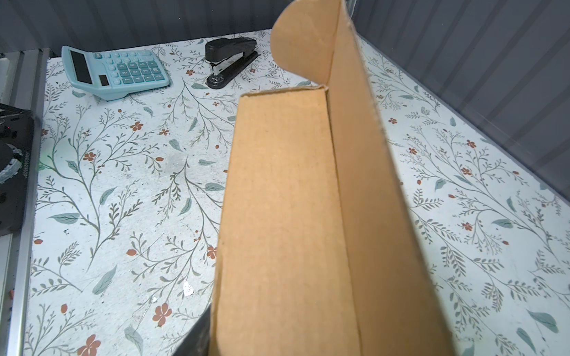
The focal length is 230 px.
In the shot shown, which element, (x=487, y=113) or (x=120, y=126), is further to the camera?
(x=487, y=113)

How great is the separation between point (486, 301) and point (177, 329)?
1.146 feet

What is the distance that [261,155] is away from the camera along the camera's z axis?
107mm

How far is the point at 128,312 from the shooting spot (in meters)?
0.23

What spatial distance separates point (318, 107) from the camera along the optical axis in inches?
4.71

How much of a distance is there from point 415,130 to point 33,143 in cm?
62.6

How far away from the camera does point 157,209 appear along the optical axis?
0.986ft

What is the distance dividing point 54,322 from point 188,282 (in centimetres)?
12.3

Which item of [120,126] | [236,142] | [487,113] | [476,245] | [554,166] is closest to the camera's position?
[236,142]

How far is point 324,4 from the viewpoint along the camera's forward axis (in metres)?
0.10

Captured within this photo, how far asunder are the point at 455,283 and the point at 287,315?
1.000ft

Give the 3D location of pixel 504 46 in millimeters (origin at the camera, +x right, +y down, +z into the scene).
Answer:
(397, -222, 419)

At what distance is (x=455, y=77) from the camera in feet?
1.66

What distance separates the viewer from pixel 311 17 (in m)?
0.11

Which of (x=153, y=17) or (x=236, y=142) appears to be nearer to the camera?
(x=236, y=142)

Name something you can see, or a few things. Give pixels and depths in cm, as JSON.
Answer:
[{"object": "calculator", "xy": [115, 71], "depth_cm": 41.8}]

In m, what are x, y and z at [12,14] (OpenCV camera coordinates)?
(-0.497, -0.280, 0.429)

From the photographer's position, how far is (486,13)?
430mm
